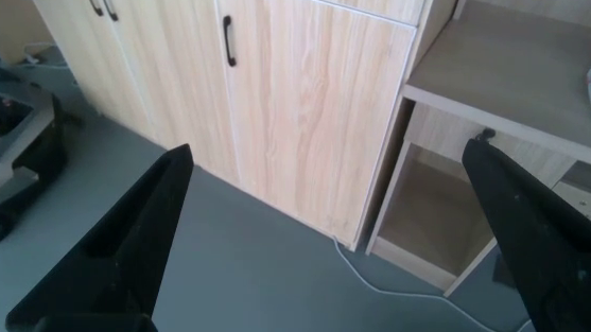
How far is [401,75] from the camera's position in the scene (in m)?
0.622

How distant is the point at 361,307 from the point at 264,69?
0.701 m

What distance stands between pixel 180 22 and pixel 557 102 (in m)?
0.782

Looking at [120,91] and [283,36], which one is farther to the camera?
[120,91]

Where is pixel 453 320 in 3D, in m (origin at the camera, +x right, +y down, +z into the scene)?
(0.441, 0.433, 0.969)

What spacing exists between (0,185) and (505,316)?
150.1cm

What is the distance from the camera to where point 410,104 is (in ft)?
2.326

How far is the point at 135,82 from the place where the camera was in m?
1.069

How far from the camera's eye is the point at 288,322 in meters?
0.961

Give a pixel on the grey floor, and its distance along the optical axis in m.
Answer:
(273,279), 1.028 m

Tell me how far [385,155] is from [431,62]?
21.1cm

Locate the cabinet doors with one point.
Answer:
[305, 98]

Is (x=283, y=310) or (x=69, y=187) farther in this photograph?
(x=69, y=187)

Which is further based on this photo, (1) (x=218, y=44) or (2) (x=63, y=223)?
(2) (x=63, y=223)

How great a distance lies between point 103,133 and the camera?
1324 mm

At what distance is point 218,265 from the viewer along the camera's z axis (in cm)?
105.2

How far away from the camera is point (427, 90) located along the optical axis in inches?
24.45

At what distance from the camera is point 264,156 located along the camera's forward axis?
0.972 meters

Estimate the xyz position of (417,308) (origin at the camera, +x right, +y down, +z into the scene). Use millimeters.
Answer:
(347, 405, 988)
